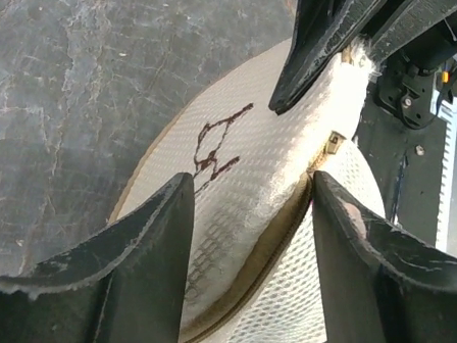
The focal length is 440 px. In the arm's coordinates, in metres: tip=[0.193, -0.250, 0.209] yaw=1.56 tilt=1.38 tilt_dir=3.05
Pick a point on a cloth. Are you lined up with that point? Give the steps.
Cloth: at (251, 152)
Where the gripper would land if lowered vertically: (251, 180)
Gap right in the picture ≈ 0.002 m
Gap up in the picture ≈ 0.013 m
Picture right, in the arm's axes = (cos(yaw), sin(yaw)) = (cos(1.56), sin(1.56)) = (0.011, 1.000)
Picture up, in the arm's axes = (-sin(yaw), cos(yaw)) = (-1.000, 0.011)
Move = gap right · picture right + gap up · picture up = 0.002 · (0.011, 1.000) + 0.013 · (-1.000, 0.011) = (-0.013, 0.002) m
Target = tip + move = (0.193, -0.250) + (-0.013, 0.002) = (0.180, -0.248) m
Length of the move = √((-0.013)² + 0.002²) = 0.013 m
Lined up (within 0.02 m)? 0.013 < 0.02, so yes
